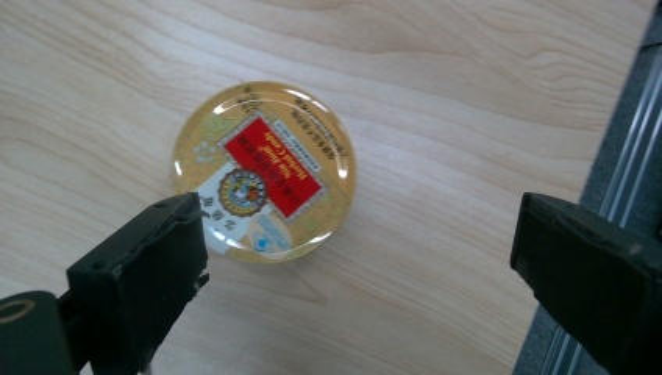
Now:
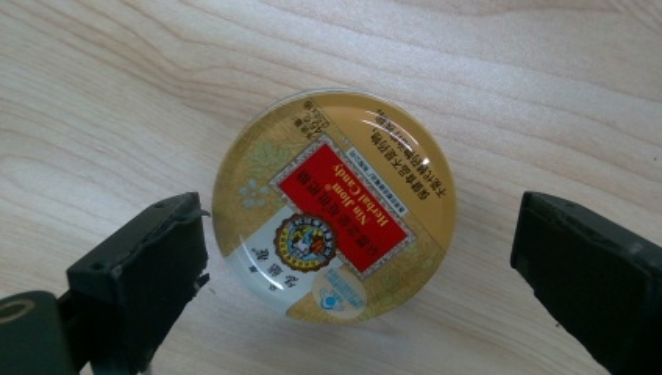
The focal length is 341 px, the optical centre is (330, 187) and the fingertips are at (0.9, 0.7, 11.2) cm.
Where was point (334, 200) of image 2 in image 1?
[265, 159]
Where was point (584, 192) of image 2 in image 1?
[463, 178]
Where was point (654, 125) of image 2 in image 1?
[502, 130]
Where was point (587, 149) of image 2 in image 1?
[459, 145]
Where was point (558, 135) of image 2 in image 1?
[437, 134]
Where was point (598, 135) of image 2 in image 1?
[466, 135]
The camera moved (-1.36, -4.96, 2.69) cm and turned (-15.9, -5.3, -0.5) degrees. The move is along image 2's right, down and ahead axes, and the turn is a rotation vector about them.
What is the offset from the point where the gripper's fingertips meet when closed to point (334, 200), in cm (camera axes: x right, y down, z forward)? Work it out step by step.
Same point in image 1: (265, 159)
Lens distortion: small
With the camera's turn undone = (265, 159) rotated by (15.9, 5.3, 0.5) degrees = (295, 59)
Disparity in y = 59 − 200 = -141 px
Pixels from centre = 59 − 187 = -128 px
Depth = (focal length × move down − pixels from centre × move ahead) / disparity = (341 × (-4.96) − (-128) × 2.69) / (-141) = (-1691.36 − (-344.32)) / (-141) = -1347.04 / (-141) = 9.6 cm
Right of the camera = (x − centre x) × depth / focal length = (334 − 330) × 9.6 / 341 = 0.1 cm
Down from the camera = (y − centre y) × depth / focal length = (200 − 187) × 9.6 / 341 = 0.4 cm
From the fingertips = (right, down, depth) − fingertips = (0.1, 0.4, 9.6) − (0.9, 0.7, 11.2) = (-0.8, -0.3, -1.6) cm
Is that point where the fingertips would close? yes
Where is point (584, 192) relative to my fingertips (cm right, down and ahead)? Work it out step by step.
Same point in image 1: (463, 178)
Lens distortion: small
With the camera's turn undone = (463, 178) rotated by (15.9, 5.3, 0.5) degrees = (509, 79)
Disparity in y = 79 − 192 = -113 px
Pixels from centre = 79 − 187 = -108 px
Depth = (focal length × move down − pixels from centre × move ahead) / disparity = (341 × (-4.96) − (-108) × 2.69) / (-113) = (-1691.36 − (-290.52)) / (-113) = -1400.84 / (-113) = 12.4 cm
Right of the camera ≈ 9.4 cm
Down from the camera ≈ 0.2 cm
From the fingertips = (right, down, depth) − fingertips = (9.4, 0.2, 12.4) − (0.9, 0.7, 11.2) = (8.5, -0.5, 1.2) cm
Is that point where the fingertips would close? no
